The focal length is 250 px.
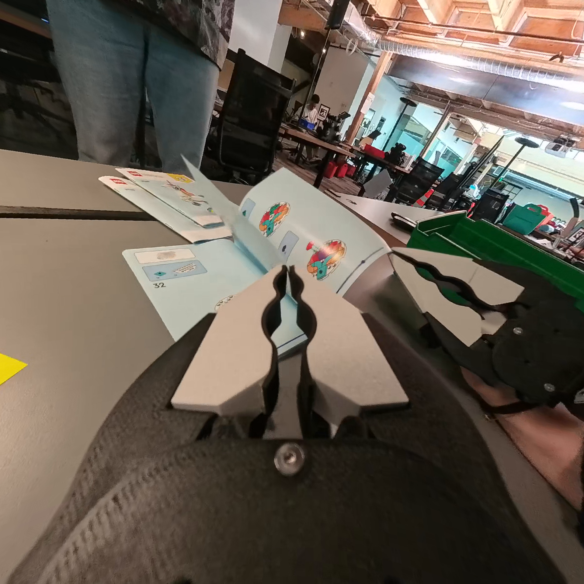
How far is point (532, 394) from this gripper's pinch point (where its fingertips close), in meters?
0.199

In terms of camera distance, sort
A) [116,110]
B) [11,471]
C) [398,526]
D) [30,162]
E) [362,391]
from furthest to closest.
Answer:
[116,110] > [30,162] > [11,471] > [362,391] > [398,526]

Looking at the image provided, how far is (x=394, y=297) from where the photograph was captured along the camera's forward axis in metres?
0.379

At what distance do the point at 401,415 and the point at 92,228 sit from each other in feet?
1.039

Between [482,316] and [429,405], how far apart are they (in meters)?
0.188

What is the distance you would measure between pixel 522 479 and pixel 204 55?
1.074m

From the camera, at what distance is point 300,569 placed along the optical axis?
0.038 m

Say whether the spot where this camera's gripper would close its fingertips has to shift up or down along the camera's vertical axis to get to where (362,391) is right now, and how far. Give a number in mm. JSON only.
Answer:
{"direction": "down", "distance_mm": 43}

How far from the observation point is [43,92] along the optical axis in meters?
1.988

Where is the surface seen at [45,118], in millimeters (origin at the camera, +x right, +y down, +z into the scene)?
(-1999, -1410, 1987)

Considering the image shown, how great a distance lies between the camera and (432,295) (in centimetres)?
21.1

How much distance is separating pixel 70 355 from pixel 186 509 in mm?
161

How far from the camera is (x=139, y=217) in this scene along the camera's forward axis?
0.300 metres

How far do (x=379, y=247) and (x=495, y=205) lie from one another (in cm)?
450.9

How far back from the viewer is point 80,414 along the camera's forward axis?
0.131m

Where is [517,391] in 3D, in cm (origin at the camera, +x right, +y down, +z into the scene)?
(16.9, 7.4, 18.4)

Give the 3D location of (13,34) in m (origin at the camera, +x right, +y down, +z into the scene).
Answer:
(-1.743, -1.615, 1.535)

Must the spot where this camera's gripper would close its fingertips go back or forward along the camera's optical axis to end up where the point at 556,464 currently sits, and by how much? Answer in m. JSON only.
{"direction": "forward", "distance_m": 0.048}

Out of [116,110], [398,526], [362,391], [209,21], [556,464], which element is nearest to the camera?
[398,526]

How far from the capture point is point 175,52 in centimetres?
68.0

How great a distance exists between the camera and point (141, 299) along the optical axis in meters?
0.204

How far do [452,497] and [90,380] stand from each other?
0.180 metres

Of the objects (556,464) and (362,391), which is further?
(556,464)

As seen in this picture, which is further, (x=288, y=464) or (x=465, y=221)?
(x=465, y=221)

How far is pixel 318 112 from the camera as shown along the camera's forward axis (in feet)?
11.353

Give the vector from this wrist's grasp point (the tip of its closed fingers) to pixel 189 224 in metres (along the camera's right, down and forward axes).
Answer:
(-0.133, -0.072, 0.166)

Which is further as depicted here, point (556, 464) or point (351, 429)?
point (556, 464)
